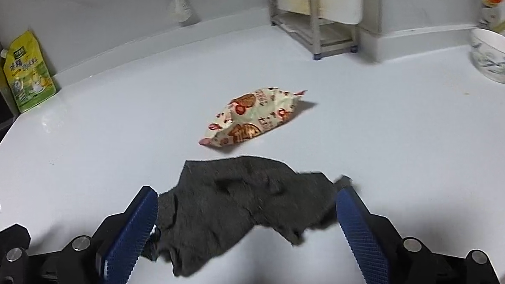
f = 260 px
Operator: Which one's nearer, the dark grey rag located at (219,200) or the snack wrapper located at (261,110)?
Robot: the dark grey rag
Operator: Please work out how wide the snack wrapper located at (261,110) is.
Robot: 4.4 centimeters
Operator: Roughly how long would you say the snack wrapper located at (261,110) is?
Robot: 11.4 centimeters
